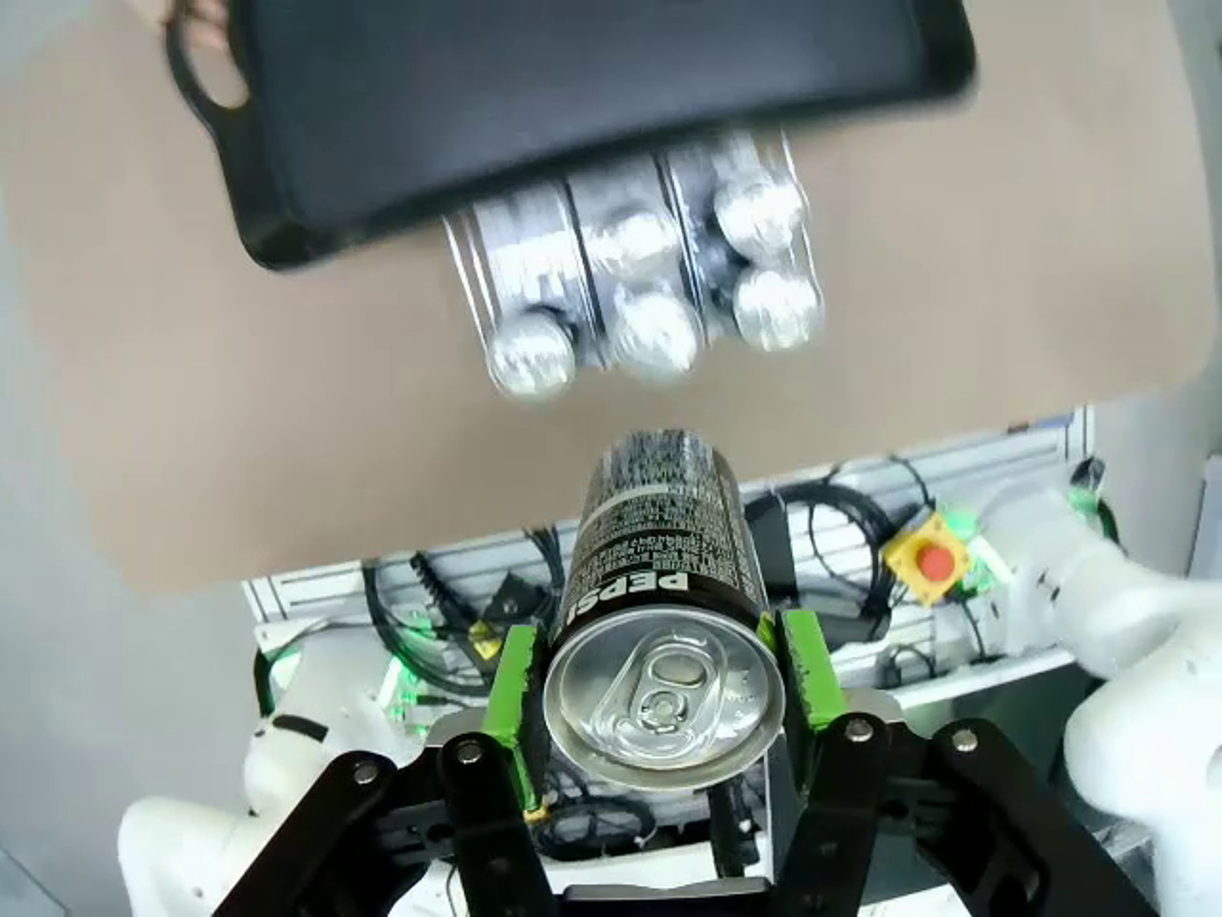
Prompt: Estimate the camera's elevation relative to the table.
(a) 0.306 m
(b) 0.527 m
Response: (b) 0.527 m

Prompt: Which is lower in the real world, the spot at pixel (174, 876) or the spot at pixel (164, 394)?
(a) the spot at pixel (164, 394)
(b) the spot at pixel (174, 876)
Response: (a) the spot at pixel (164, 394)

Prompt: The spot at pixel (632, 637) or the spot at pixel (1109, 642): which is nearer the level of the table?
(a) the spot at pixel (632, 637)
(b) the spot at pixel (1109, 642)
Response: (b) the spot at pixel (1109, 642)

